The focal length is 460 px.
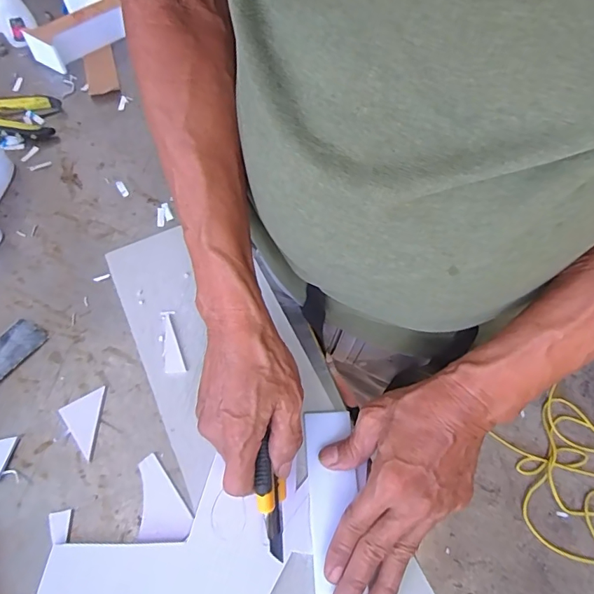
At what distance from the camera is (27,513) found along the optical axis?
0.372 metres

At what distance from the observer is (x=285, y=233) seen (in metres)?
0.306

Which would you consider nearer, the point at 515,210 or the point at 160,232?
the point at 515,210

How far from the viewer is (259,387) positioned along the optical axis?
1.062 feet

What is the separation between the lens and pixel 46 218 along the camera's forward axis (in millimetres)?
508

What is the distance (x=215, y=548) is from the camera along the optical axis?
351 mm

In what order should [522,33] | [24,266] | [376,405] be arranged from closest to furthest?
[522,33] → [376,405] → [24,266]

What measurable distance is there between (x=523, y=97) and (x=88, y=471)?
1.321ft

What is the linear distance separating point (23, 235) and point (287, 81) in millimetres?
378

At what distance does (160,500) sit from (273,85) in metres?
0.317

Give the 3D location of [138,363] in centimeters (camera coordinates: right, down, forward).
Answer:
(-14.7, 6.1, 42.9)

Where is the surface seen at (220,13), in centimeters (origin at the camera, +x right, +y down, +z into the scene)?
(-5.4, -20.2, 33.0)

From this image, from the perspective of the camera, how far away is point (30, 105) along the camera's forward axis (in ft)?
1.886

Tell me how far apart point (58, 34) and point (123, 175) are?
8.96 inches

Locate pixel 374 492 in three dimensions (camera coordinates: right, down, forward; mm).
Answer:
(53, 134, 317)

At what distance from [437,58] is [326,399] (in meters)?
0.290

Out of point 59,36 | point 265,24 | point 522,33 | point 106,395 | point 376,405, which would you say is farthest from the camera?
point 59,36

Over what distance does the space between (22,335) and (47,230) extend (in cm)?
13.0

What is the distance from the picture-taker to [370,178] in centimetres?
24.0

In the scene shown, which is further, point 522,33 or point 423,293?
point 423,293

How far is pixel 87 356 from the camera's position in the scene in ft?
1.415

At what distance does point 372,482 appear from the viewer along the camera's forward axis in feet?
1.050

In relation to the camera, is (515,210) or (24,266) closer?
(515,210)
